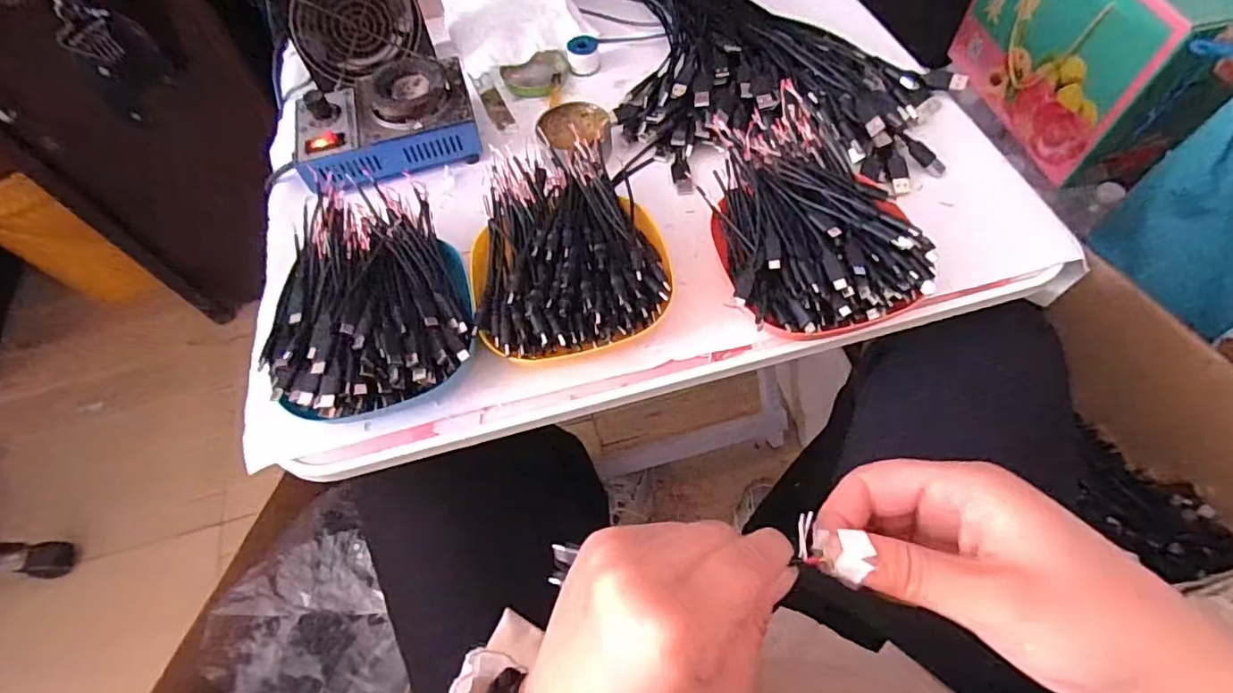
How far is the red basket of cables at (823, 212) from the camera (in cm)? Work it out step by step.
Endpoints: (713, 119), (884, 317)
Physical span ~ 18.8 cm
Apparent span = sqrt((884 - 713)**2 + (317 - 119)**2) = 262 px
Focal length ~ 580 px
Depth = focal length * physical span / apparent span = 580 * 18.8 / 262 = 41.6 cm
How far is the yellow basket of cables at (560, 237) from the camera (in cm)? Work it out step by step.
Endpoints: (580, 141), (580, 353)
Physical span ~ 15.3 cm
Apparent span = 353 - 141 = 212 px
Depth = focal length * physical span / apparent span = 580 * 15.3 / 212 = 41.9 cm
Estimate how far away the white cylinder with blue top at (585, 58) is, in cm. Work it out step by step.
Endpoints: (583, 34), (583, 76)
Physical span ~ 4.1 cm
Apparent span = 76 - 34 = 42 px
Depth = focal length * physical span / apparent span = 580 * 4.1 / 42 = 56.6 cm
